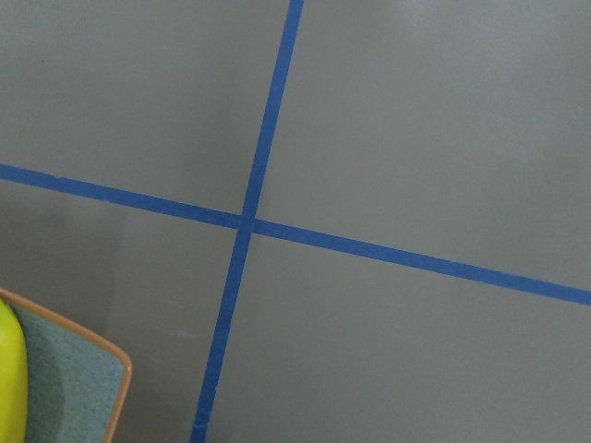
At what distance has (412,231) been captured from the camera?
0.994ft

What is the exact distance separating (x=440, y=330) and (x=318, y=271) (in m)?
0.094

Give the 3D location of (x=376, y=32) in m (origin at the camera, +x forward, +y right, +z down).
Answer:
(0.313, 0.059, -0.140)

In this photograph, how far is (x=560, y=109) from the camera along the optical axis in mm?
315

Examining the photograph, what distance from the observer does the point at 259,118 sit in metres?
0.305

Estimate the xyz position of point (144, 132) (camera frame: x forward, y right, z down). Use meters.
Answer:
(0.301, -0.106, -0.064)

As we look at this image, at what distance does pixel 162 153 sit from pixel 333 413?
21.5cm

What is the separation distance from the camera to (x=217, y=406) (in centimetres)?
28.8

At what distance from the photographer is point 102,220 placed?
0.294 m

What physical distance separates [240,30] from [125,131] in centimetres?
11.0

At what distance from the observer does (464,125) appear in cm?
31.1

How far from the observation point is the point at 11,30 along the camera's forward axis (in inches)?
11.91

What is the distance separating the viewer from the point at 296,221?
11.81 inches

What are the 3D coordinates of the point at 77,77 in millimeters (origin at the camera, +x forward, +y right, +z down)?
(302, -154, -103)

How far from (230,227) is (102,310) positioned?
102 mm

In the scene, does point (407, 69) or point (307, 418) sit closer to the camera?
point (307, 418)

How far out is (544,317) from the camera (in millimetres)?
302

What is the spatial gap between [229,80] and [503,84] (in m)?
0.200

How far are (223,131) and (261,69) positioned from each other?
53mm
